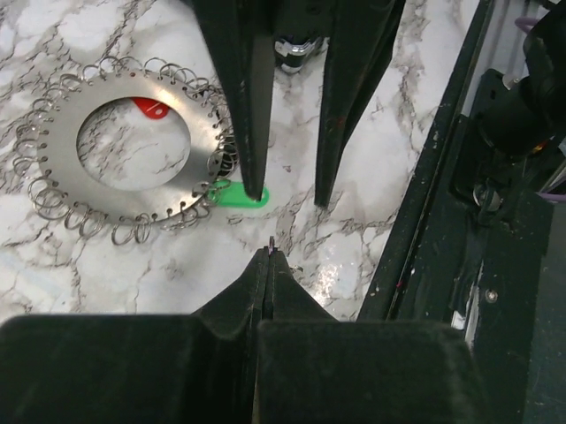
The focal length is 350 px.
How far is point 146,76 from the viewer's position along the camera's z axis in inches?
11.69

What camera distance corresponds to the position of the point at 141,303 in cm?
24.0

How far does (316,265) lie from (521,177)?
25.4 cm

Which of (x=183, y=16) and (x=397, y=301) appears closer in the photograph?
(x=397, y=301)

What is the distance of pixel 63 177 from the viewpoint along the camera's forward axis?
255mm

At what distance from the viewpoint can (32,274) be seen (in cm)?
23.1

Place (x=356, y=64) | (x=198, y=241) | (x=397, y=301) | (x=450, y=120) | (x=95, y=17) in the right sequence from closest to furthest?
(x=356, y=64), (x=198, y=241), (x=397, y=301), (x=95, y=17), (x=450, y=120)

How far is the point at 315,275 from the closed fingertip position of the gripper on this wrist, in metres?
0.135

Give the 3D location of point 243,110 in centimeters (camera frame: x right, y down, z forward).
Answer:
(-1.5, -3.8, 12.4)

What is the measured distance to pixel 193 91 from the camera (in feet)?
0.979

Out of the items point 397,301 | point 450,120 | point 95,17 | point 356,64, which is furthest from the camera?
point 450,120

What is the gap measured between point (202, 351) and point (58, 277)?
242 millimetres

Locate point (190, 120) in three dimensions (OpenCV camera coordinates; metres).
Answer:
(-0.080, -0.081, 0.292)

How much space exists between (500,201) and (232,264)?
0.886ft

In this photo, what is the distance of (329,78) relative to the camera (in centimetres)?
11.2

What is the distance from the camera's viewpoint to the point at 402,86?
1.258 feet

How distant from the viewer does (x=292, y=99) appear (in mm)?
339

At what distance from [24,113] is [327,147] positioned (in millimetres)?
271

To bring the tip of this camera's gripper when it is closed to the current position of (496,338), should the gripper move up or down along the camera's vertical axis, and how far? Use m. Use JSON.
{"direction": "down", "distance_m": 0.085}

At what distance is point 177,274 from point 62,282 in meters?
0.076

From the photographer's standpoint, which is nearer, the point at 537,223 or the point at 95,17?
the point at 95,17

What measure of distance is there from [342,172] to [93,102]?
220mm

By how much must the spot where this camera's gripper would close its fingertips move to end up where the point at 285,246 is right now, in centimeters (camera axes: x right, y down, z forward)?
(0.6, 0.6, 13.2)

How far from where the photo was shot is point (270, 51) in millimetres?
147

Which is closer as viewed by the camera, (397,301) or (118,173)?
(118,173)

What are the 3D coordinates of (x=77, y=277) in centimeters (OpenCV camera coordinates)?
(-14.4, 4.3, 23.7)

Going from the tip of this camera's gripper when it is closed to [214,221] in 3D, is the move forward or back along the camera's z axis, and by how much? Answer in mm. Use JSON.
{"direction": "forward", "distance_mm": 126}
